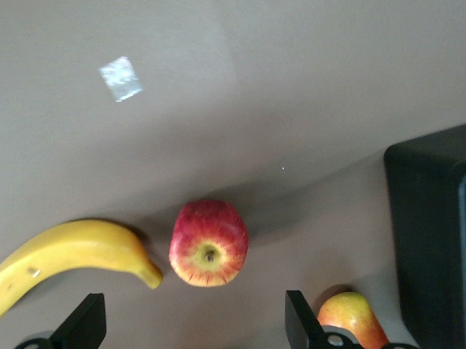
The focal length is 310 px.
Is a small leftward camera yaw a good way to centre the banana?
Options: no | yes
yes

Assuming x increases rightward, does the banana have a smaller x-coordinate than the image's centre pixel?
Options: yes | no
yes

